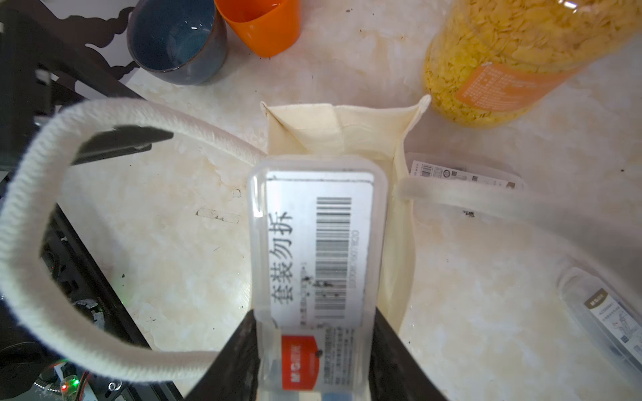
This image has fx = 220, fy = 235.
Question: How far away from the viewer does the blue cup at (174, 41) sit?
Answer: 36.9 centimeters

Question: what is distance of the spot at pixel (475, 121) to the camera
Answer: 26.5 centimeters

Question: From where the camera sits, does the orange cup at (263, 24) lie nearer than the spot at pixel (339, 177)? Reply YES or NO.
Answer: NO

